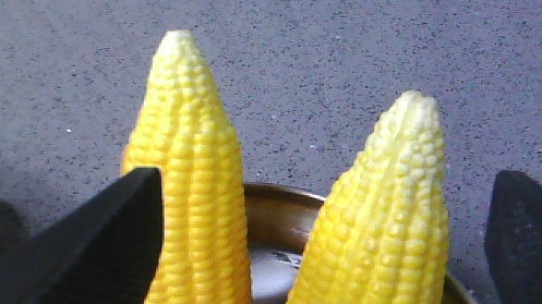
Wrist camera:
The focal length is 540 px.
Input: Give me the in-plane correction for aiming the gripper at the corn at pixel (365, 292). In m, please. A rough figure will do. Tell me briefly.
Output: Correction is 0.01 m right and 0.05 m down.
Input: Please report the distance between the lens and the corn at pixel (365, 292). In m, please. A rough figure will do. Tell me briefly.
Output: Around 0.16 m.
